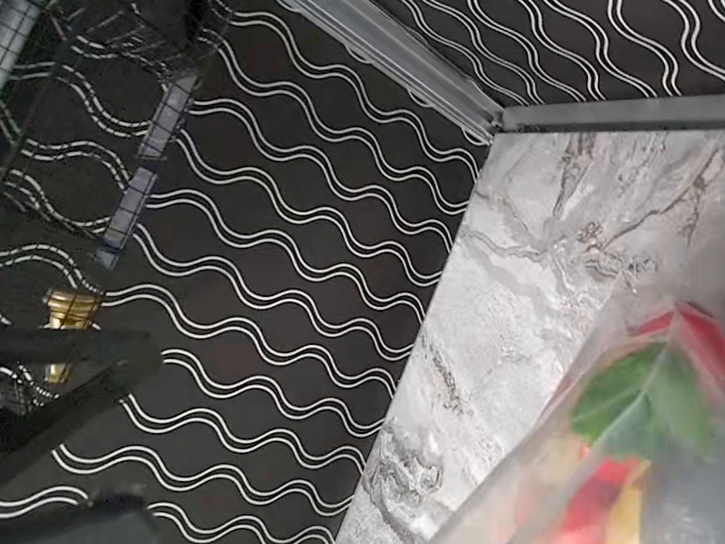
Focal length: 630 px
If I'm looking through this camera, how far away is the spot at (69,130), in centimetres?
In this image, the depth of the spot at (69,130) is roughly 53.7 centimetres.
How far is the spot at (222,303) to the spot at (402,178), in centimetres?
Measured point to point, the spot at (222,303) and the spot at (402,178) are 21.5 centimetres apart.
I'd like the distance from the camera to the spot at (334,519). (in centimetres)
Along the camera's viewing axis, the spot at (334,519) is 69.4 centimetres out.
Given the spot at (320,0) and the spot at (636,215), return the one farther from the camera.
Of the pair the spot at (320,0) and the spot at (636,215), the one farther out is the spot at (320,0).
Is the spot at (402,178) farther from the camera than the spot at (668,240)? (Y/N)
Y.
